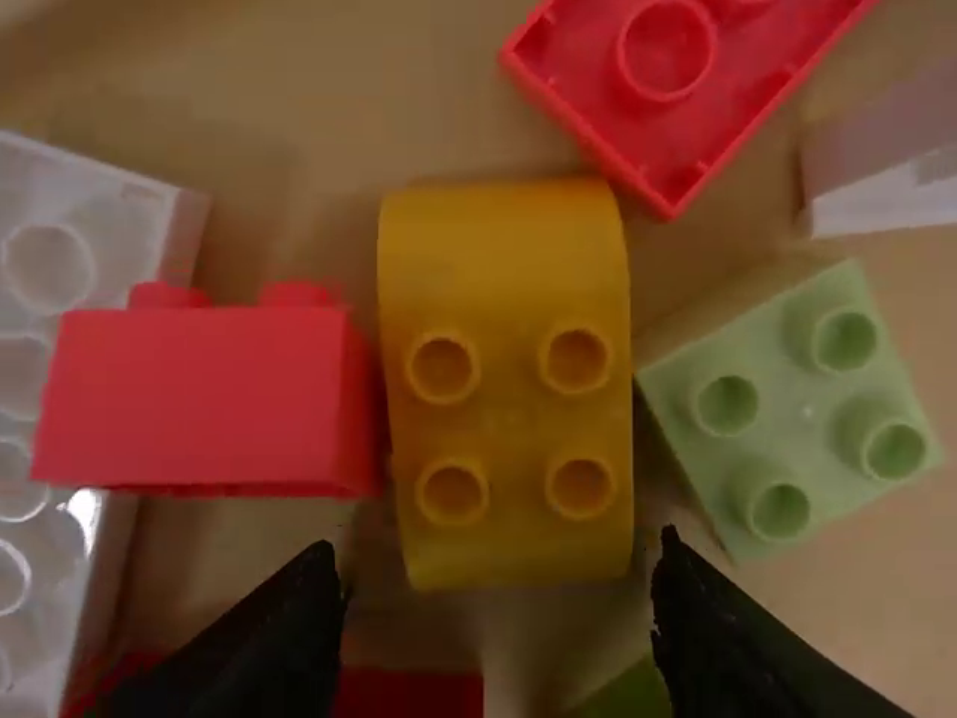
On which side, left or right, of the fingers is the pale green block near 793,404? right
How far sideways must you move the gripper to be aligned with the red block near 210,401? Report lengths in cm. 3.2 left
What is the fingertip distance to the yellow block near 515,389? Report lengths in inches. 1.5
